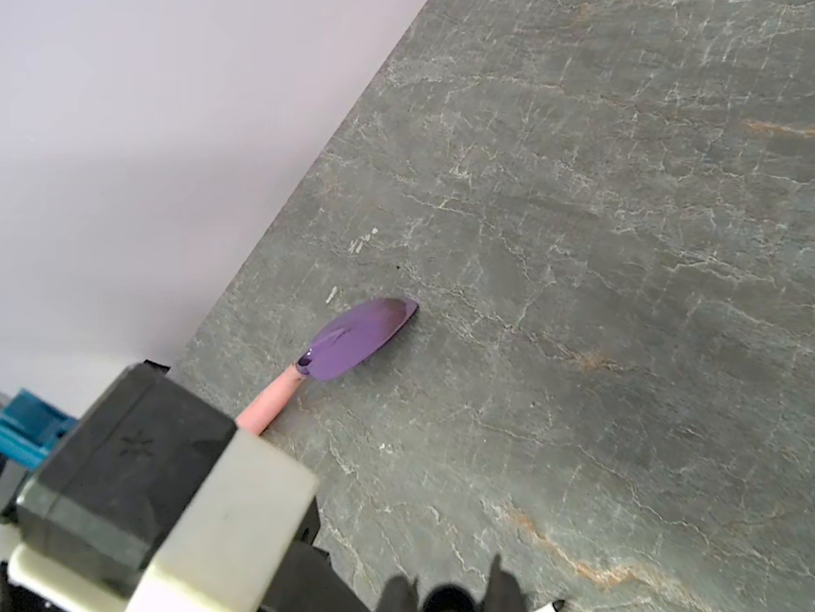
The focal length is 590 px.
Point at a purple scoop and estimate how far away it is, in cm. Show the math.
Pixel: (367, 326)
Endpoints: (303, 374), (404, 298)
Size in the image = √((404 - 303)² + (374 - 298)²) = 126 px
Physical size ≈ 10.1 cm
Depth = focal length · physical size / size in the image = 590 · 10.1 / 126 = 47.3 cm
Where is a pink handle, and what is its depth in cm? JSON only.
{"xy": [273, 399], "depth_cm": 51.2}
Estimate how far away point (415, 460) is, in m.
0.424
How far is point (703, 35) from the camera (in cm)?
41.1
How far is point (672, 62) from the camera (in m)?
0.418
